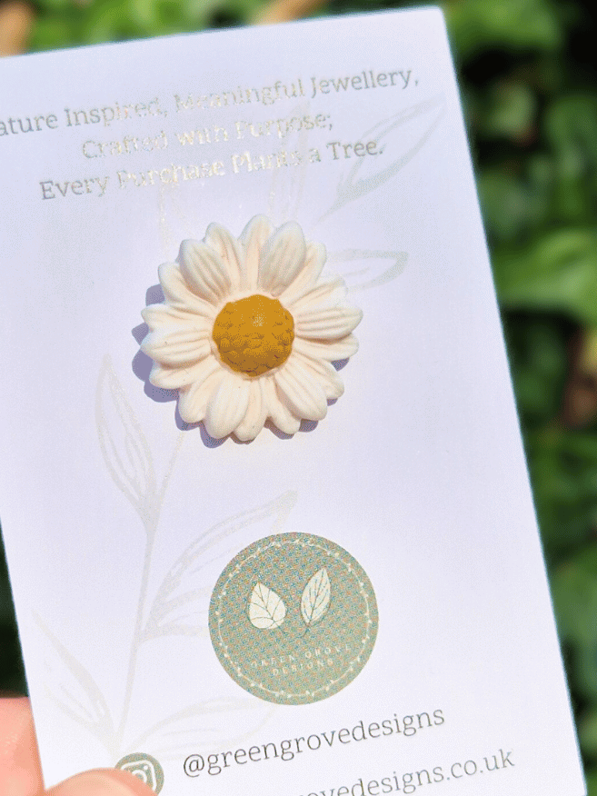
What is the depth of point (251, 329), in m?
0.193
